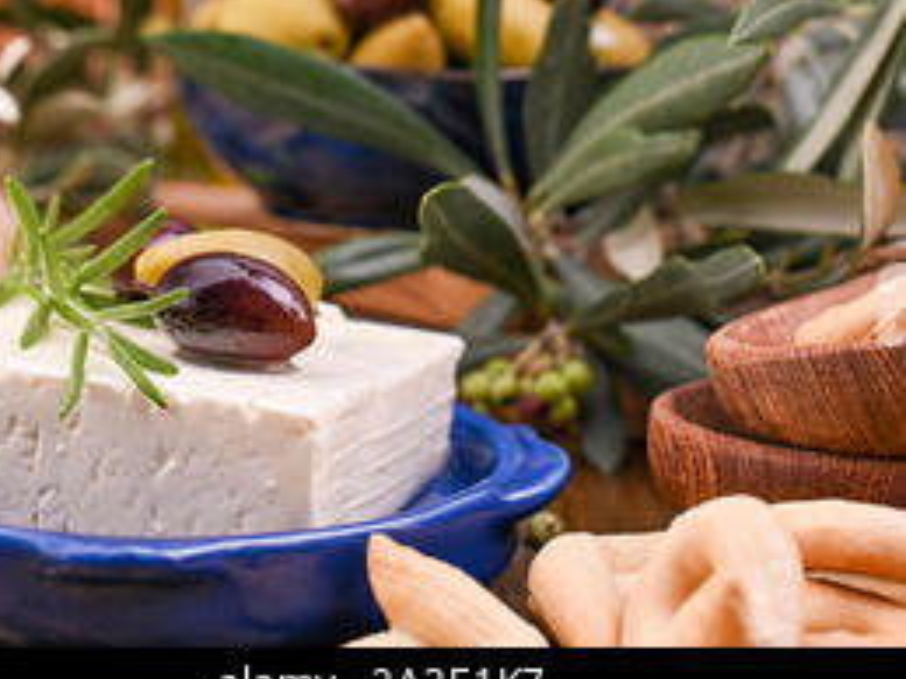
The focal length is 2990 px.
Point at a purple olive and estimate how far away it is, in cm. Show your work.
Position in the image: (236, 309)
Edge pixels: (155, 288), (313, 330)
Size in the image = √((313 − 155)² + (330 − 288)²) = 163 px
Actual size ≈ 3.1 cm
Depth = focal length × actual size ÷ size in the image = 2990 × 3.1 ÷ 163 = 56.9 cm
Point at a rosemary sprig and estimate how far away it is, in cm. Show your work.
Position in the image: (85, 285)
Edge pixels: (19, 180), (155, 404)
Size in the image = √((155 − 19)² + (404 − 180)²) = 262 px
Actual size ≈ 5.1 cm
Depth = focal length × actual size ÷ size in the image = 2990 × 5.1 ÷ 262 = 58.2 cm
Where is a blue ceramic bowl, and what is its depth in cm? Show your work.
Position in the image: (341, 162)
Edge pixels: (211, 152), (519, 134)
Size in the image = √((519 − 211)² + (152 − 134)²) = 309 px
Actual size ≈ 7.9 cm
Depth = focal length × actual size ÷ size in the image = 2990 × 7.9 ÷ 309 = 76.4 cm
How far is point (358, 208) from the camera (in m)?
0.772
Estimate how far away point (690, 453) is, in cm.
59.5
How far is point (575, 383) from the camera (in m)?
0.672
